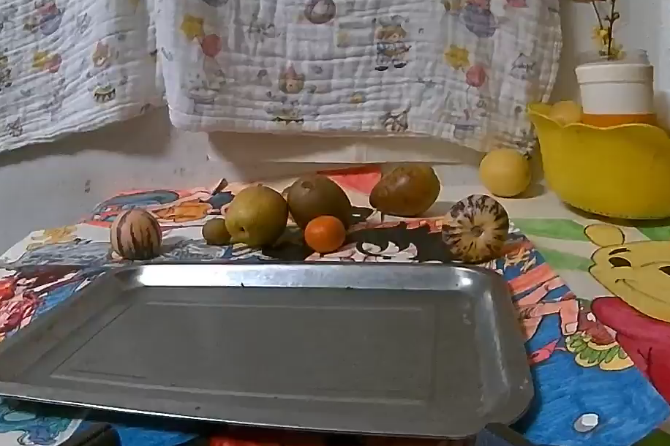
Is the yellow fruit seen at (x=505, y=171) closer to the image's left edge than to its right edge? no
Where should a highlight box go to cover the small kiwi seen at (x=216, y=229), left or right? left
With a horizontal ruler's zero at the left edge of the photo, which has the larger reading, the yellow fruit seen at (x=505, y=171) or the small kiwi seen at (x=216, y=229)? the yellow fruit
Bucketing x into two bins where bin 0 is the right half, which does the part of the yellow bowl seen at (x=620, y=169) fall in, column 0 or column 1? column 0
